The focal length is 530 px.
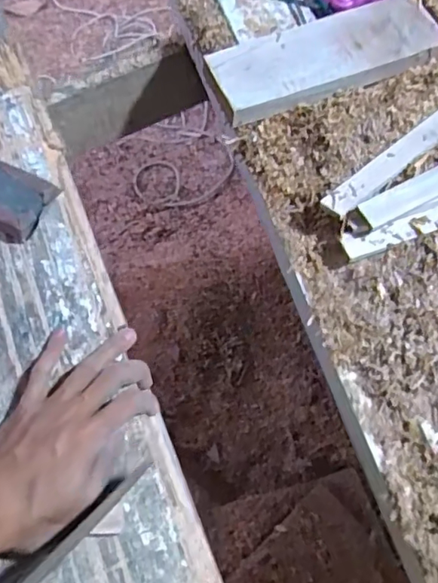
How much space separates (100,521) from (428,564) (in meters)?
0.219

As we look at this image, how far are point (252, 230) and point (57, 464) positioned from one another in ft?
2.347

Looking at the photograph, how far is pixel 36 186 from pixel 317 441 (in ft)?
1.773

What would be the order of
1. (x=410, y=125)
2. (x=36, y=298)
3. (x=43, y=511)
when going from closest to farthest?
(x=43, y=511), (x=36, y=298), (x=410, y=125)

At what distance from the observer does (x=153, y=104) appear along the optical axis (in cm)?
65.1

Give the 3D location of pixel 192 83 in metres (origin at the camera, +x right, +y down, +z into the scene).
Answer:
(-0.032, -0.257, 0.636)

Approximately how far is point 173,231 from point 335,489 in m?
0.539

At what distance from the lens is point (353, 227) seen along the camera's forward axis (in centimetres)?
43.3

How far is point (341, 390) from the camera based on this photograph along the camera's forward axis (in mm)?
419

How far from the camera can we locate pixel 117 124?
0.662m

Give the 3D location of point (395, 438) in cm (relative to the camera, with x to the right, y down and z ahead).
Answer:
(12.8, 10.6, 40.0)

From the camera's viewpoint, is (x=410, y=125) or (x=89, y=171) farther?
(x=89, y=171)

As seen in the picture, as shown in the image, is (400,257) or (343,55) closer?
(400,257)

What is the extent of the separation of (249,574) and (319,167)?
0.509 m

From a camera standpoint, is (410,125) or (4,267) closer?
(4,267)

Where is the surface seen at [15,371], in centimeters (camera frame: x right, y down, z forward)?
(-15.5, 6.1, 40.5)

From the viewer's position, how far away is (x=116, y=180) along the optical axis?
1.146 m

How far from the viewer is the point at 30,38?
1386 millimetres

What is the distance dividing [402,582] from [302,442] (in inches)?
7.88

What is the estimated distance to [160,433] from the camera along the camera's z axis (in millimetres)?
416

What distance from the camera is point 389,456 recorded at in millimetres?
396

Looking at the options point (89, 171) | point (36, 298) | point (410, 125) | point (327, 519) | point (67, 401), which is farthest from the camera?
point (89, 171)

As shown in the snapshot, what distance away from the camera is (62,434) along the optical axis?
350mm
